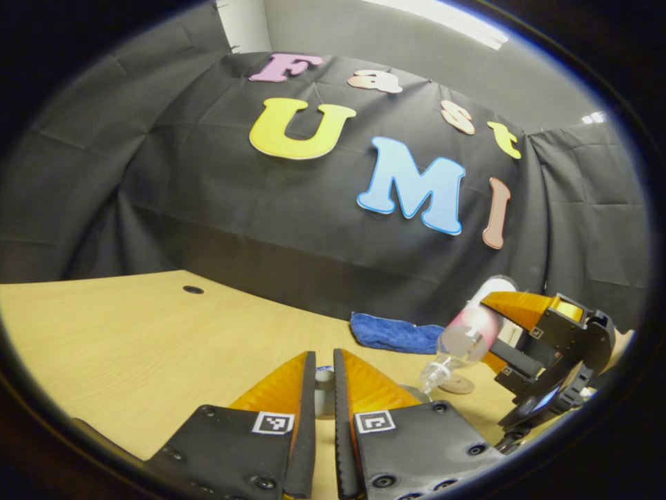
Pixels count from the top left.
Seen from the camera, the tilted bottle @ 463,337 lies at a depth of 18 cm.
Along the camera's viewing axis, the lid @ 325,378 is 11 cm out.
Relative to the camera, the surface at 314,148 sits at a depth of 69 cm.
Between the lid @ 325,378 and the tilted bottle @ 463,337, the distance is 15 cm.
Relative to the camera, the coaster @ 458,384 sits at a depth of 30 cm.
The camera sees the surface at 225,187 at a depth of 65 cm.
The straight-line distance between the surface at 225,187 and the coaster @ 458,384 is 87 cm.
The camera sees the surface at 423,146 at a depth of 75 cm.
